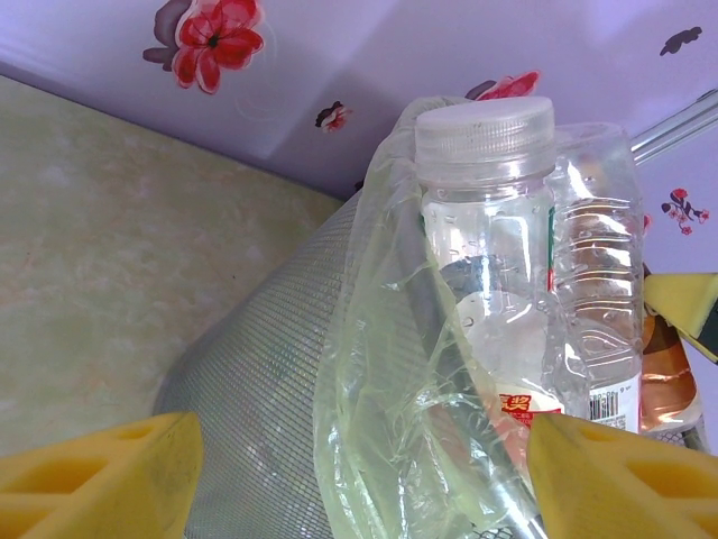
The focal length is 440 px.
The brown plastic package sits 25cm from the camera.
